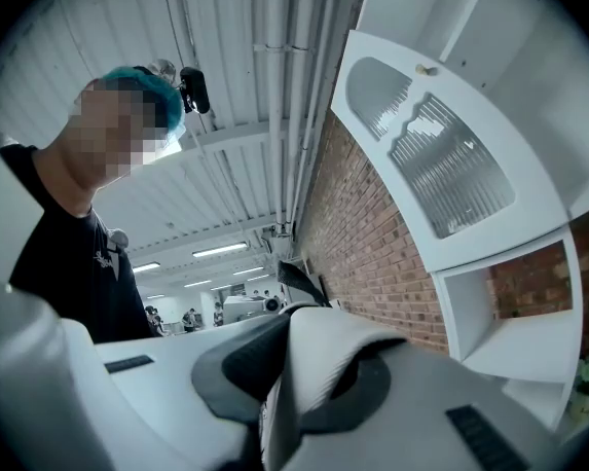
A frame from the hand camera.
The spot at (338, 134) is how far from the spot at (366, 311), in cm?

145.2 centimetres

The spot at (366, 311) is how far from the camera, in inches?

46.8 inches

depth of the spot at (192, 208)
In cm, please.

227.8 centimetres

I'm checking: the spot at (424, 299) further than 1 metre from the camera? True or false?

false

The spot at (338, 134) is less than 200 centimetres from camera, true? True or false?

true

